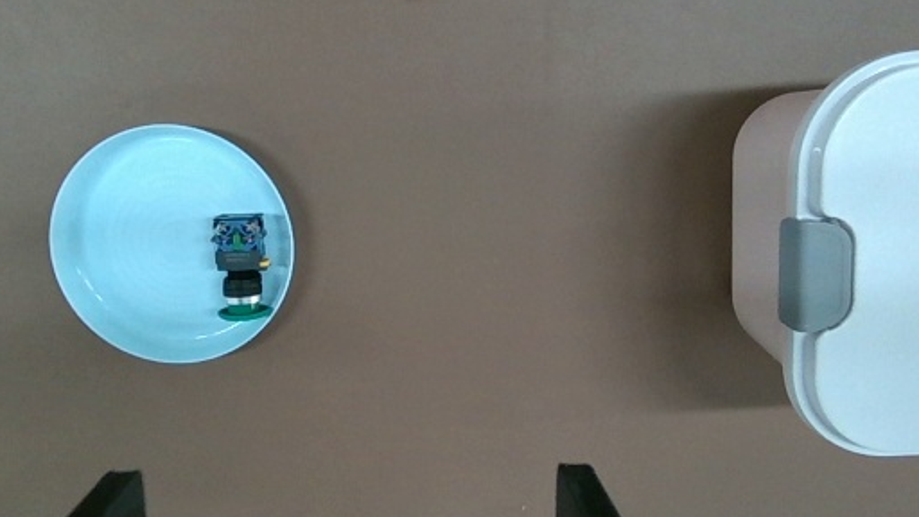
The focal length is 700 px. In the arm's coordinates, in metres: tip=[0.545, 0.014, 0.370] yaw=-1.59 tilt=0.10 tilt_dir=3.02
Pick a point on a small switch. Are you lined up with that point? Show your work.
Small switch: at (241, 264)
Going straight down, the gripper lands at: (390, 206)
Error right in the image ≈ -0.109 m
Error up in the image ≈ -0.037 m
Image right, in the arm's axes = (cos(yaw), sin(yaw)) = (cos(-1.59), sin(-1.59)) = (-0.019, -1.000)
Image up, in the arm's axes = (-sin(yaw), cos(yaw)) = (1.000, -0.019)
Move = error right · image right + error up · image up = -0.109 · (-0.019, -1.000) + (-0.037) · (1.000, -0.019) = (-0.035, 0.110) m
Target = tip + move = (0.545, 0.014) + (-0.035, 0.110) = (0.510, 0.124) m
Length of the move = √((-0.035)² + 0.110²) = 0.115 m
Lined up (within 0.02 m)? 0.115 ≥ 0.02, so no
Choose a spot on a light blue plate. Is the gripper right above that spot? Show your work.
Light blue plate: at (122, 246)
Going straight down, the gripper lands at: (390, 206)
Error right in the image ≈ -0.207 m
Error up in the image ≈ -0.028 m
Image right, in the arm's axes = (cos(yaw), sin(yaw)) = (cos(-1.59), sin(-1.59)) = (-0.019, -1.000)
Image up, in the arm's axes = (-sin(yaw), cos(yaw)) = (1.000, -0.019)
Move = error right · image right + error up · image up = -0.207 · (-0.019, -1.000) + (-0.028) · (1.000, -0.019) = (-0.024, 0.208) m
Target = tip + move = (0.545, 0.014) + (-0.024, 0.208) = (0.521, 0.222) m
Length of the move = √((-0.024)² + 0.208²) = 0.209 m
Lined up (within 0.02 m)? 0.209 ≥ 0.02, so no
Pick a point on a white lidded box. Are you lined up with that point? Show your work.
White lidded box: at (896, 246)
Going straight down, the gripper lands at: (390, 206)
Error right in the image ≈ 0.280 m
Error up in the image ≈ 0.000 m
Image right, in the arm's axes = (cos(yaw), sin(yaw)) = (cos(-1.59), sin(-1.59)) = (-0.019, -1.000)
Image up, in the arm's axes = (-sin(yaw), cos(yaw)) = (1.000, -0.019)
Move = error right · image right + error up · image up = 0.280 · (-0.019, -1.000) + 0.000 · (1.000, -0.019) = (-0.005, -0.280) m
Target = tip + move = (0.545, 0.014) + (-0.005, -0.280) = (0.540, -0.266) m
Length of the move = √((-0.005)² + (-0.280)²) = 0.280 m
Lined up (within 0.02 m)? 0.280 ≥ 0.02, so no
